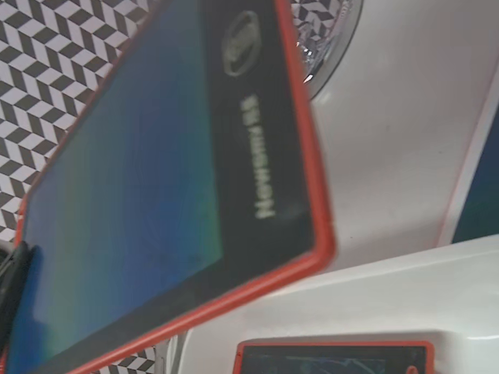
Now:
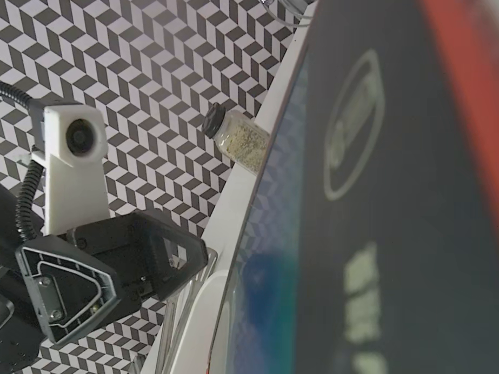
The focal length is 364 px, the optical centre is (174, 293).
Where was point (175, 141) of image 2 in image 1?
hidden
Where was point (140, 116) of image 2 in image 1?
hidden
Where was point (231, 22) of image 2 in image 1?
hidden
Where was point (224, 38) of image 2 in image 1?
hidden
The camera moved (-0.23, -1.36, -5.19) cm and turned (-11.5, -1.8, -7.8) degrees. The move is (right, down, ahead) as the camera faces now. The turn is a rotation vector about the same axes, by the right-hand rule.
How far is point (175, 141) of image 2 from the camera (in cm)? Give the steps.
In image 1: hidden, so can't triangulate
Depth by eye ≈ 69.5 cm
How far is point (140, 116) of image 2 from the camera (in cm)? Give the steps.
In image 1: hidden, so can't triangulate
Depth by eye ≈ 66.2 cm
